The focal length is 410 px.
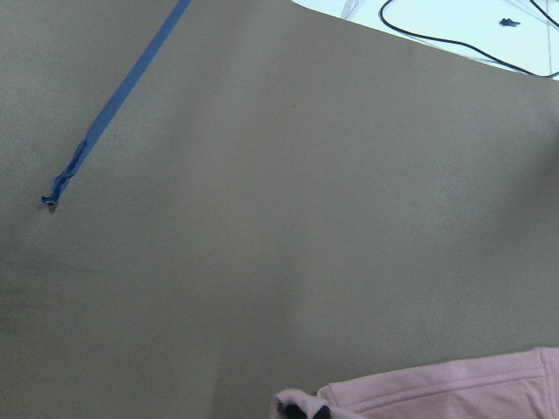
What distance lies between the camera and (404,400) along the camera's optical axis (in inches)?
8.74

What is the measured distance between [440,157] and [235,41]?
190 mm

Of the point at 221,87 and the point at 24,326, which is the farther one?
the point at 221,87

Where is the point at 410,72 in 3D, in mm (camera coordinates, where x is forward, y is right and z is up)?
(345, 110, 118)

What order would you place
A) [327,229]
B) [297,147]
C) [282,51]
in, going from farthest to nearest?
[282,51], [297,147], [327,229]

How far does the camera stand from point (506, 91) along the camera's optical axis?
0.35 metres

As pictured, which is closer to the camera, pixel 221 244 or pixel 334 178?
pixel 221 244

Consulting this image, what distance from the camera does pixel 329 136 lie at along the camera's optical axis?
303mm

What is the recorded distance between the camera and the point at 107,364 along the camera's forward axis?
213 mm

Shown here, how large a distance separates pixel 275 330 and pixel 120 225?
0.373 feet

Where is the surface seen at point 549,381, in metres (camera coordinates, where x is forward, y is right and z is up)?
(0.236, 0.158, -0.099)

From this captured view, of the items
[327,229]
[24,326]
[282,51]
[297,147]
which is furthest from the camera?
[282,51]

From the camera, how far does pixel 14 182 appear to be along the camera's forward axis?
255 mm

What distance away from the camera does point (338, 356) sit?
229 mm

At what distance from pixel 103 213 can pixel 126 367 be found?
94 millimetres

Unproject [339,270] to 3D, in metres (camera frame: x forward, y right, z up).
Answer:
(0.254, 0.037, -0.036)

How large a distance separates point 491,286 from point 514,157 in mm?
115

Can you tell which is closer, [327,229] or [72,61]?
[327,229]

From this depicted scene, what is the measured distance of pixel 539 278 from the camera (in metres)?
0.27

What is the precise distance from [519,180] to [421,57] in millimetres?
135

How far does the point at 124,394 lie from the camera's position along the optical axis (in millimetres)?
207

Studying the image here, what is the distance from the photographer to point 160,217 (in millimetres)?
256

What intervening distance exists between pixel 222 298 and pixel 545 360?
0.20 m
